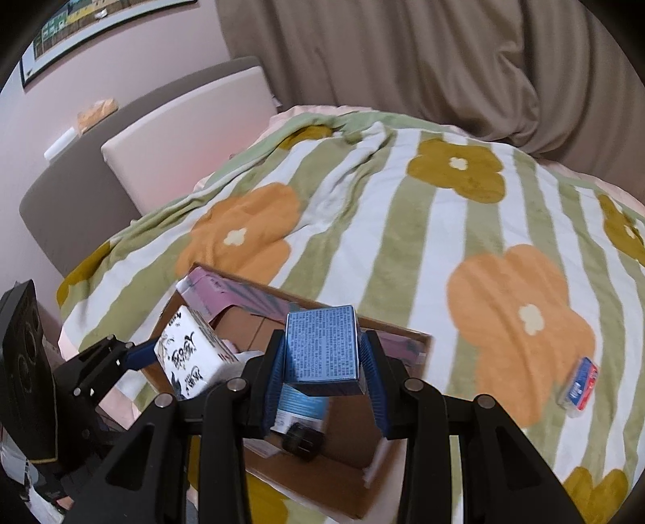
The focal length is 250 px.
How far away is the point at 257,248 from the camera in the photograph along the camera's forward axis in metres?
0.457

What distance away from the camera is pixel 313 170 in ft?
1.576

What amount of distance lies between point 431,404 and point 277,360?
59mm

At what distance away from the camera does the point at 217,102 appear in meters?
0.626

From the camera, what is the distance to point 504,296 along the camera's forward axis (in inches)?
11.03

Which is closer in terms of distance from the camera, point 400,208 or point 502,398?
point 502,398

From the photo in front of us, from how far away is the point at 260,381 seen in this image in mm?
78

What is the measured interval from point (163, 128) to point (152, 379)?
690 mm

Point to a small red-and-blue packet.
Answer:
(581,383)

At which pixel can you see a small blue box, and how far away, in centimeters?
[321, 349], 10.2 centimeters

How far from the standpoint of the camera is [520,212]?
0.371 meters

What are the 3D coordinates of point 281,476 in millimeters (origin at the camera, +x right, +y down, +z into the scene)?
(-34, 169, 156)

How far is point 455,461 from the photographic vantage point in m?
0.151

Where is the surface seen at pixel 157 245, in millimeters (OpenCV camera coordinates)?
(-326, -60, 412)

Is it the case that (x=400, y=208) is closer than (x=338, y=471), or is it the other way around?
(x=338, y=471)

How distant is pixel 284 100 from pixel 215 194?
28.93 inches

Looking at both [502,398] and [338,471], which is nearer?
[338,471]

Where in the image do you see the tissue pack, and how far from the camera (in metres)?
(190,355), 0.136 metres

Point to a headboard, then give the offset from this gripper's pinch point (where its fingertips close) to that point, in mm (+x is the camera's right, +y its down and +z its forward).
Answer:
[169, 133], offset (-460, -465, 422)

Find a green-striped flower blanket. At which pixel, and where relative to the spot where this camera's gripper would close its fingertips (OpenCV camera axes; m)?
(403, 226), offset (0.139, -0.121, 0.275)

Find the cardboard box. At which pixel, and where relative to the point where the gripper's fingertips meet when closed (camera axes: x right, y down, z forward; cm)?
[335,480], offset (1.1, 15.1, 4.0)

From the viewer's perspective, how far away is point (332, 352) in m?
0.100

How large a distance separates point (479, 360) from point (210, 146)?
2.907ft
